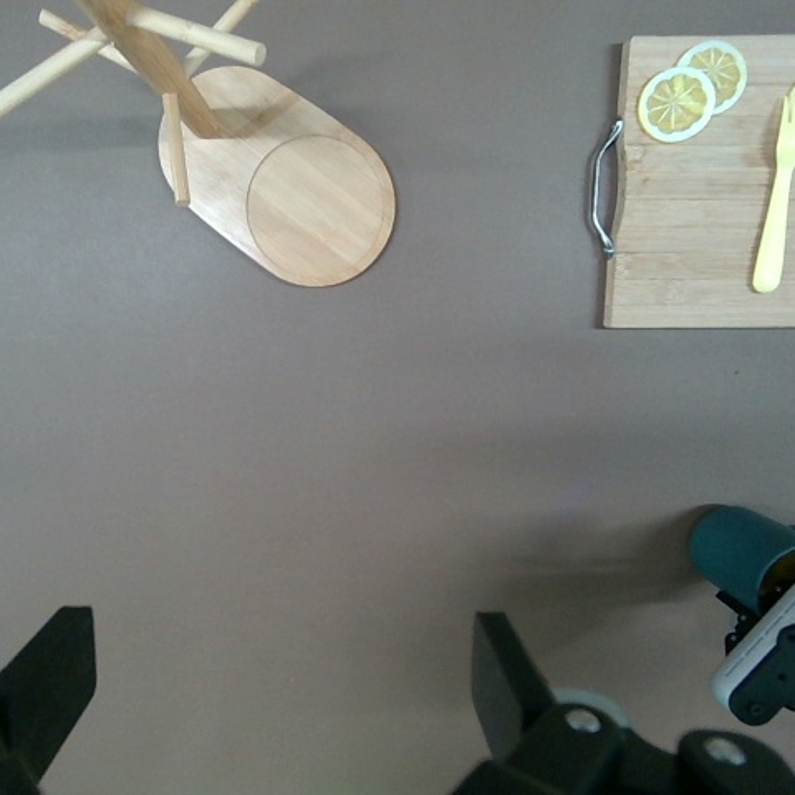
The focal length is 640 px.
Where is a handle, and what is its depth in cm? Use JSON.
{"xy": [774, 232], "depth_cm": 54.2}
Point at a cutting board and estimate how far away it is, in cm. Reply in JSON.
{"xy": [693, 197], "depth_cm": 54.4}
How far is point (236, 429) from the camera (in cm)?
60.1
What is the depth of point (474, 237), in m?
0.57
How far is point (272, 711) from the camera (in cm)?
65.2
